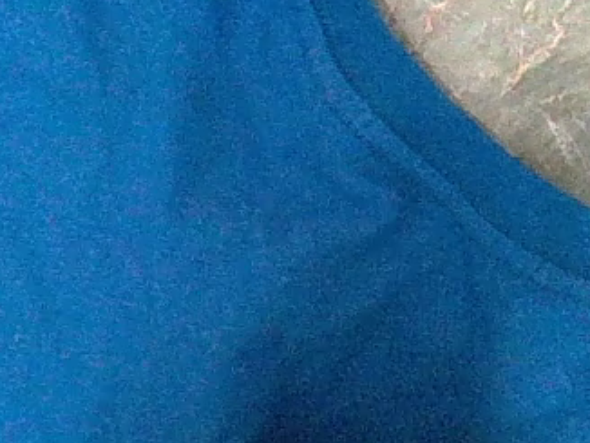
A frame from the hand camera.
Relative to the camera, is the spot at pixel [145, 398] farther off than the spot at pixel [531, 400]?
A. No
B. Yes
B. Yes
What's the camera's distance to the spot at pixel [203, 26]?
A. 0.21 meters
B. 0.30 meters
A. 0.21 meters
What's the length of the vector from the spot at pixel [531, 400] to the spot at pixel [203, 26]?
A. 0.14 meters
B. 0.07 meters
A. 0.14 meters
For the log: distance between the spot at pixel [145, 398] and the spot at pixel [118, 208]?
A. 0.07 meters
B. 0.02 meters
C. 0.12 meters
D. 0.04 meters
A. 0.07 meters
